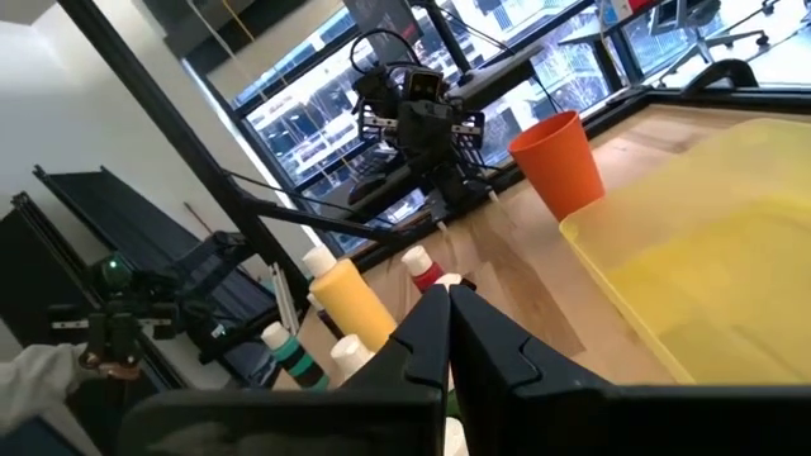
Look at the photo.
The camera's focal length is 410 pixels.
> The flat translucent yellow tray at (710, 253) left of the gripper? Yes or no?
no
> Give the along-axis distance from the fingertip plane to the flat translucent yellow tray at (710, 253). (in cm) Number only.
21
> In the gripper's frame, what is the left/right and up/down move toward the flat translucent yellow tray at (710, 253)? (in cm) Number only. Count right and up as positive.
23, -8
